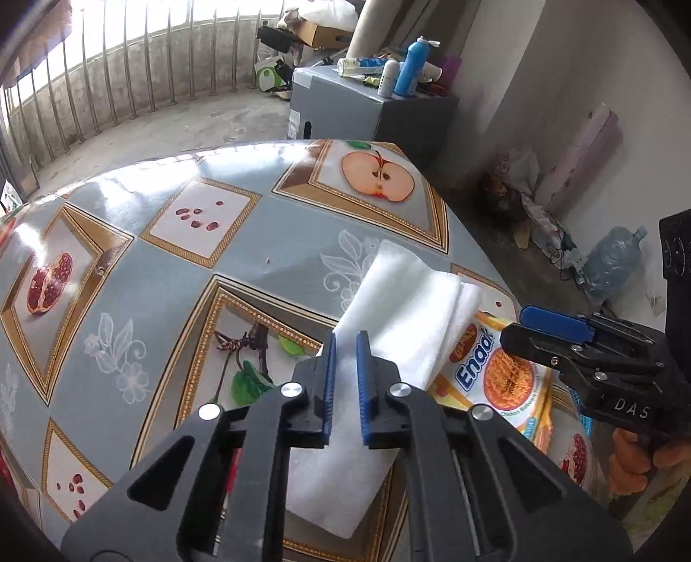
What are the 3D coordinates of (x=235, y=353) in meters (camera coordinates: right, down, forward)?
(-0.054, 0.036, 0.117)

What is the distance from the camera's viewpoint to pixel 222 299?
0.427ft

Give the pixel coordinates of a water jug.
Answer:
(613, 264)

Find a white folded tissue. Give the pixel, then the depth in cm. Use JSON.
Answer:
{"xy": [402, 311], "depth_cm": 13.4}

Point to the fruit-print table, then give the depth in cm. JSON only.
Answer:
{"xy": [173, 268], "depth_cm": 13.2}

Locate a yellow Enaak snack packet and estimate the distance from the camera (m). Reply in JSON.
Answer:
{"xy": [501, 381], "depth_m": 0.127}

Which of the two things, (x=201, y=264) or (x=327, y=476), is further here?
(x=201, y=264)

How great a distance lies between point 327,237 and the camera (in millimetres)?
166

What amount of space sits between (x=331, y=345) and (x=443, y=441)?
0.063 meters

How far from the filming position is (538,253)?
1.067m

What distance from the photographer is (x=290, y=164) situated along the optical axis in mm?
199

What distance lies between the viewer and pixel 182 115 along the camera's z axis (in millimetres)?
1222

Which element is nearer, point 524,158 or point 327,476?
point 327,476

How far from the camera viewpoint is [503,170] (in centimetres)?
112.1

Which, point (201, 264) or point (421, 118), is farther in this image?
point (421, 118)

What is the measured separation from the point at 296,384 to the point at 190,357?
0.067 m

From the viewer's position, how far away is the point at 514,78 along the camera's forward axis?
681 mm

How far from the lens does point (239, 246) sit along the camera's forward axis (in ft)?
0.492

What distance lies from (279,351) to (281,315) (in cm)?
1.9

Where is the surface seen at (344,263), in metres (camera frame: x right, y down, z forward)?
(-0.002, -0.009, 0.158)

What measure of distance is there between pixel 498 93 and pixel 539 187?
634 mm
